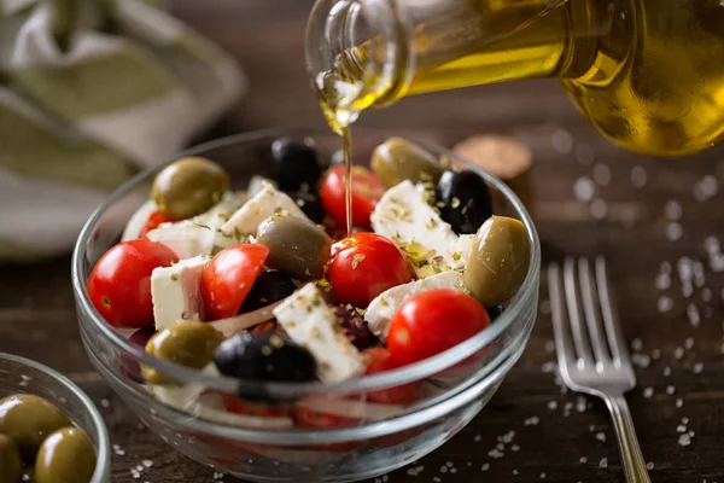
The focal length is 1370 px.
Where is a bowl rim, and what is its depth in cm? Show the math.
Pixel: (307, 388)
Edges: (75, 283), (535, 294)
Apparent size = √((535 − 75)² + (294 − 283)²) = 460 px
Actual size ≈ 11.8 cm
Distance from the camera = focal length × actual size / apparent size = 1370 × 11.8 / 460 = 35.1 cm
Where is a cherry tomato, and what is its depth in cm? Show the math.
Pixel: (433, 324)
Edges: (387, 344), (482, 304)
Apparent size = √((482 − 387)² + (344 − 304)²) = 103 px
Actual size ≈ 2.8 cm
Distance from the camera = focal length × actual size / apparent size = 1370 × 2.8 / 103 = 37.2 cm
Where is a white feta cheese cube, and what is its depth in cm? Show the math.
Pixel: (403, 295)
Edges: (366, 320), (459, 272)
Apparent size = √((459 − 366)² + (320 − 272)²) = 105 px
Actual size ≈ 2.9 cm
Distance from the camera = focal length × actual size / apparent size = 1370 × 2.9 / 105 = 37.8 cm
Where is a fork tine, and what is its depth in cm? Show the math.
Pixel: (611, 315)
Edges: (597, 256), (622, 364)
Apparent size = √((622 − 597)² + (364 − 256)²) = 111 px
Actual size ≈ 3.8 cm
Distance from the camera = focal length × actual size / apparent size = 1370 × 3.8 / 111 = 46.9 cm
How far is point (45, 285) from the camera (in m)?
0.501
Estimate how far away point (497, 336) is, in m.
0.365
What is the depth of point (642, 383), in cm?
44.5
